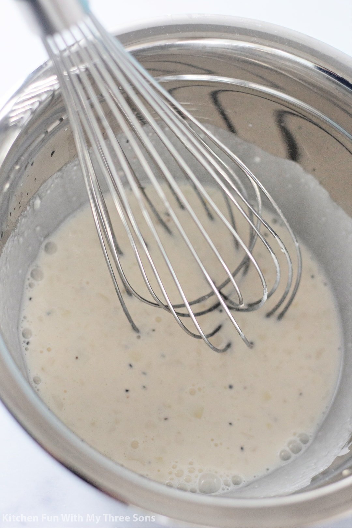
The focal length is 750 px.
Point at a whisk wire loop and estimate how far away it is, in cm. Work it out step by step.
Pixel: (191, 135)
Edge pixels: (65, 32), (249, 346)
Apparent size = sqrt((249 - 65)**2 + (346 - 32)**2) = 364 px
True size ~ 14.0 cm
Distance from the camera = focal length * true size / apparent size = 750 * 14.0 / 364 = 28.8 cm
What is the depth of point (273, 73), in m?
0.31
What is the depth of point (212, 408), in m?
0.33
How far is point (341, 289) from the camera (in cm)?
35.5
